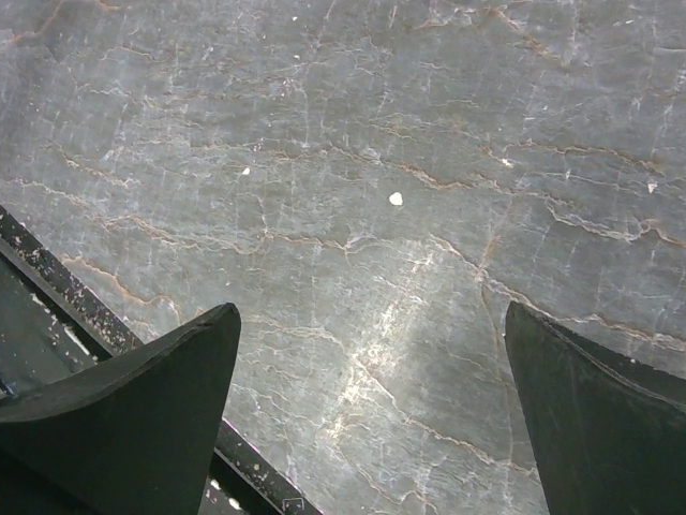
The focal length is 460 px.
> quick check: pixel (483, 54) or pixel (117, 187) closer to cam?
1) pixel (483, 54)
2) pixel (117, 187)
1
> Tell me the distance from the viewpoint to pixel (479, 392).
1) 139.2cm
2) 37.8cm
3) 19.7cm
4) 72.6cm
3
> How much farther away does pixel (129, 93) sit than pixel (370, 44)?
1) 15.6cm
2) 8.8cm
2
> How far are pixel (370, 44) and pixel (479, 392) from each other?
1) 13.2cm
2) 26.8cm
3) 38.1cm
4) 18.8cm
4
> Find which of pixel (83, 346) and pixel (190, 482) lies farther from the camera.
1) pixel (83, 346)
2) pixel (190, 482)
1
